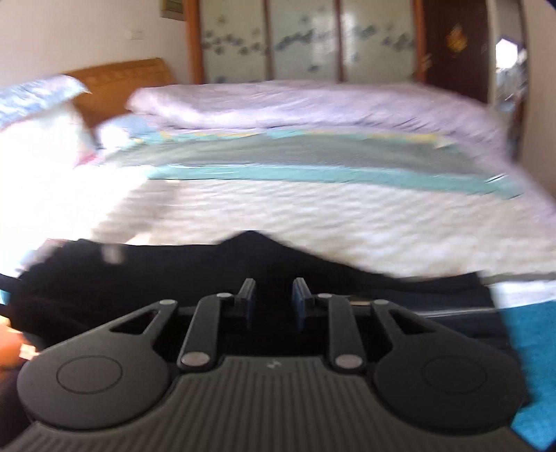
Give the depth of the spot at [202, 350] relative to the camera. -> ~0.059 m
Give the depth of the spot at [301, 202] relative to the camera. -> ~0.448 m
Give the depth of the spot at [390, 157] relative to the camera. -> ~0.616 m
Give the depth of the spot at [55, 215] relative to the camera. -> ~0.470 m
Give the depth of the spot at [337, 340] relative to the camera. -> ~0.064 m
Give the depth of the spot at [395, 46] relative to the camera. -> ~1.512 m
